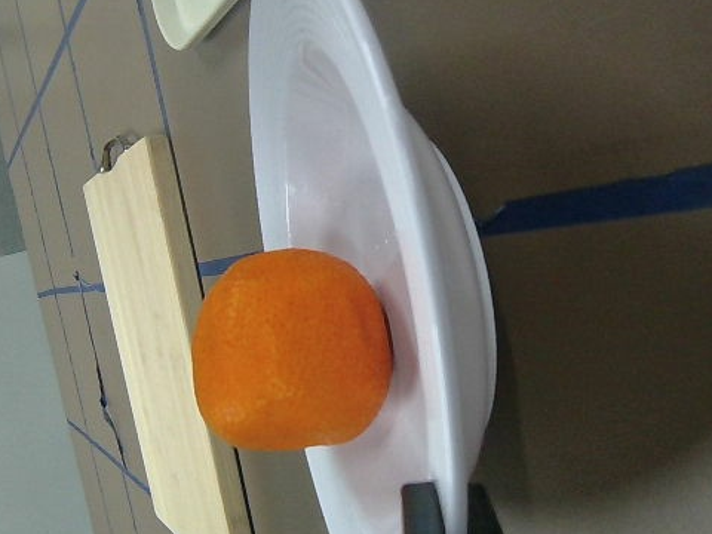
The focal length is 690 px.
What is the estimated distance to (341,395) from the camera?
0.209 meters

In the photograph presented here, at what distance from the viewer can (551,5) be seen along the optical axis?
0.584 ft

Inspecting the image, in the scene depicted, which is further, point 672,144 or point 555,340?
point 555,340

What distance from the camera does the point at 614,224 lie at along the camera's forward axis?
0.173 m

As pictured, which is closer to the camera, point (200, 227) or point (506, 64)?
point (506, 64)

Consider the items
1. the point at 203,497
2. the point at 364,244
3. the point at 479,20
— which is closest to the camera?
the point at 479,20

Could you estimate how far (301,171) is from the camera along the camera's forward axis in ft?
0.850

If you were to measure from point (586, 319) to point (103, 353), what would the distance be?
0.758 meters

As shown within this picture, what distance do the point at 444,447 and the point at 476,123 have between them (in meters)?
0.112

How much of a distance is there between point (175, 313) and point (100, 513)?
82.6 centimetres

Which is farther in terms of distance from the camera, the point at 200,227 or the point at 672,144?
the point at 200,227

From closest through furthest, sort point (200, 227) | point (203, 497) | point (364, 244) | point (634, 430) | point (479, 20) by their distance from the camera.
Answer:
1. point (634, 430)
2. point (479, 20)
3. point (364, 244)
4. point (200, 227)
5. point (203, 497)

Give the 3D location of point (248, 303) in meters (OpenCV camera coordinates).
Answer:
(-0.032, 0.011, 0.206)

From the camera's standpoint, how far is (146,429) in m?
0.646

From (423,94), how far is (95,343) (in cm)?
74.2

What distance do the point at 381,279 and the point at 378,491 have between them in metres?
0.075

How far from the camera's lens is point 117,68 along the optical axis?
54.1cm

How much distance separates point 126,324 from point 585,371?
1.669 feet

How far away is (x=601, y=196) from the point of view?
0.175m

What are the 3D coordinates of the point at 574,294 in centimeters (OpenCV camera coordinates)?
(6.1, 0.8, 18.9)

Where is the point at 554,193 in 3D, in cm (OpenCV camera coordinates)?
(5.5, -2.0, 18.8)

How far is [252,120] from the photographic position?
10.48 inches

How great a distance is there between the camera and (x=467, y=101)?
0.693 ft
